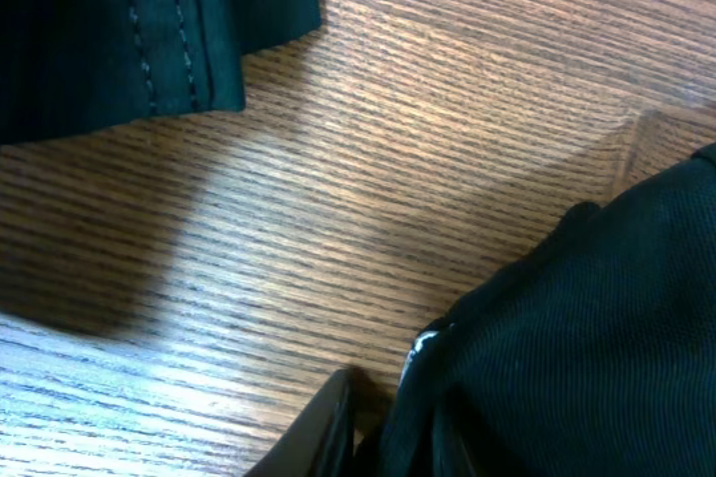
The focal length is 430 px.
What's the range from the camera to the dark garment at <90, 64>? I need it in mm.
62

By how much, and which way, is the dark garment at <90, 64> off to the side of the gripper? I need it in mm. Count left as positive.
+44

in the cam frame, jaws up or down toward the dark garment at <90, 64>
up

